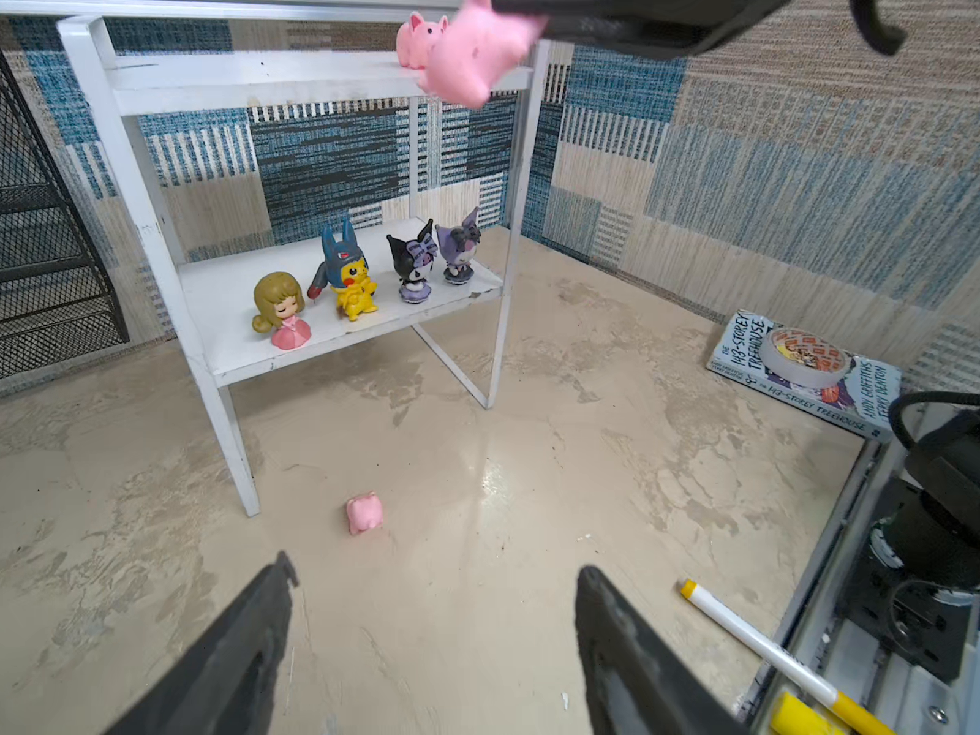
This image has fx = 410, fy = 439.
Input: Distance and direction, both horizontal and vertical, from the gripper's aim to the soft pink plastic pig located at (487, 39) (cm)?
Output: right by 2.2, then up by 11.6
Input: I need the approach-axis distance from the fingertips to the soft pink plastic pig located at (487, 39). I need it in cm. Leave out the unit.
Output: 11.7
